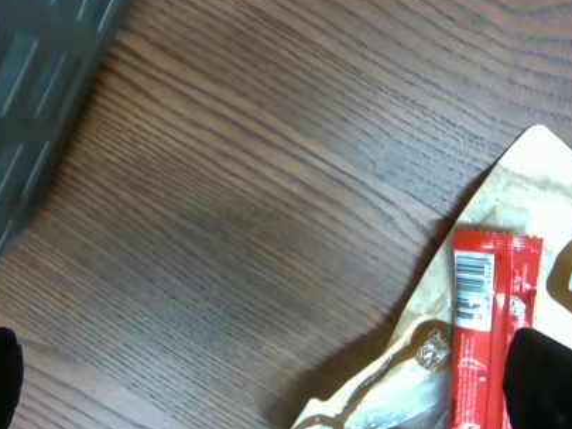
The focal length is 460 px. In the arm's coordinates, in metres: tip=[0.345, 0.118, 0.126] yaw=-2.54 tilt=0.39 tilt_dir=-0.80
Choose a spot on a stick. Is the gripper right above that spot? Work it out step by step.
Stick: pixel (480, 319)
Where the gripper would land: (272, 243)
Offset right in the image ≈ 0.090 m
Offset up in the image ≈ -0.026 m
Image right, in the arm's axes = (cos(yaw), sin(yaw)) = (cos(-2.54), sin(-2.54)) = (-0.824, -0.566)
Image up, in the arm's axes = (-sin(yaw), cos(yaw)) = (0.566, -0.824)
Move = offset right · image right + offset up · image up = 0.090 · (-0.824, -0.566) + (-0.026) · (0.566, -0.824) = (-0.089, -0.030) m
Goal = tip + move = (0.345, 0.118) + (-0.089, -0.030) = (0.256, 0.088) m
Distance to move = √((-0.089)² + (-0.030)²) = 0.094 m
Lined up (within 0.02 m)? 0.094 ≥ 0.02, so no
